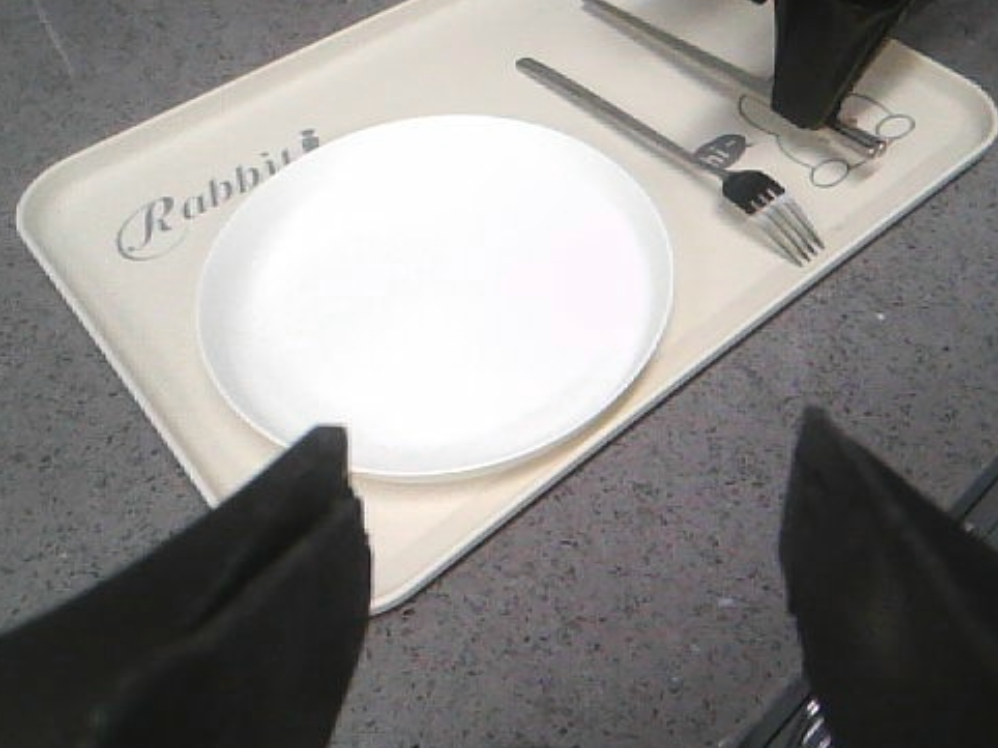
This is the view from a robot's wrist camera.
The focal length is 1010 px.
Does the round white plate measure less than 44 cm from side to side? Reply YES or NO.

YES

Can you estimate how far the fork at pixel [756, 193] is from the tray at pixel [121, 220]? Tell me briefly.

About 27.4 cm, straight-line.

